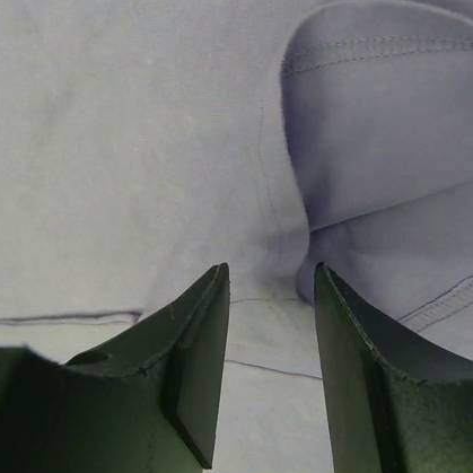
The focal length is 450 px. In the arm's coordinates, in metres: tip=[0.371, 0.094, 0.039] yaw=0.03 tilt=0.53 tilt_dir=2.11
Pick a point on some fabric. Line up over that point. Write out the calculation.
Fabric: at (133, 116)
Spot straight below the gripper: (288, 243)
Offset right in the picture ≈ -0.063 m
Offset up in the picture ≈ 0.045 m
Picture right, in the arm's axes = (cos(yaw), sin(yaw)) = (cos(0.03), sin(0.03)) = (1.000, 0.030)
Picture up, in the arm's axes = (-sin(yaw), cos(yaw)) = (-0.030, 1.000)
Move = offset right * picture right + offset up * picture up = -0.063 * (1.000, 0.030) + 0.045 * (-0.030, 1.000) = (-0.064, 0.043) m
Goal = tip + move = (0.371, 0.094) + (-0.064, 0.043) = (0.307, 0.137) m
Length of the move = sqrt((-0.064)^2 + 0.043^2) = 0.077 m
Already lined up (within 0.02 m)? 0.077 >= 0.02, so no
